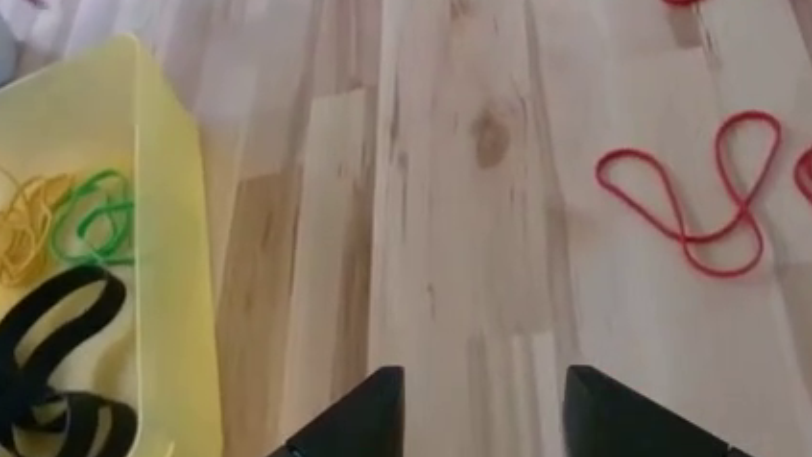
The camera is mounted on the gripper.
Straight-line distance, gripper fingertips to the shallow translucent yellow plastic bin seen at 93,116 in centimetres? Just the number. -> 38.0
